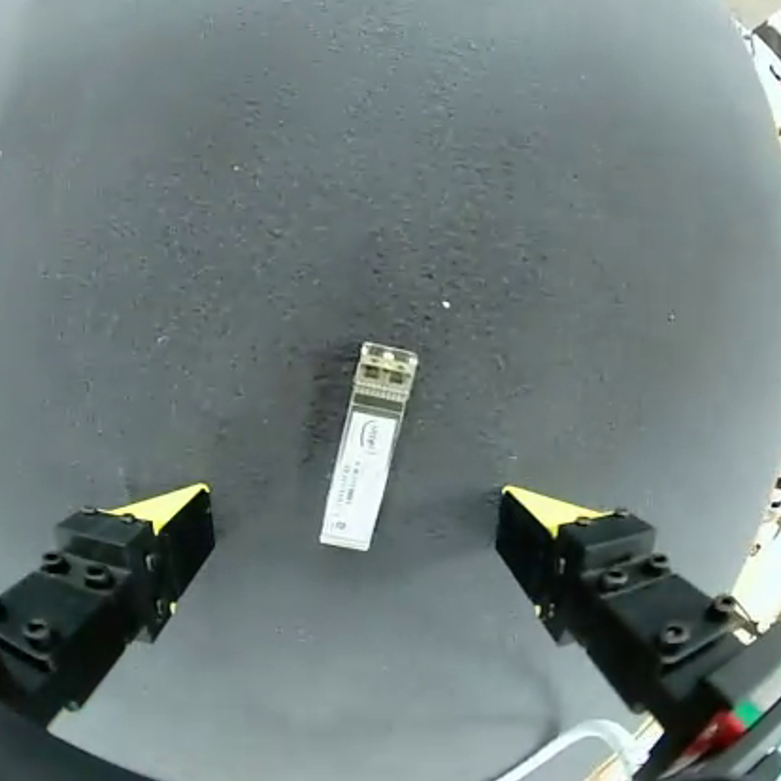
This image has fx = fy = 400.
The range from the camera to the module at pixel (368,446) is 9 cm.
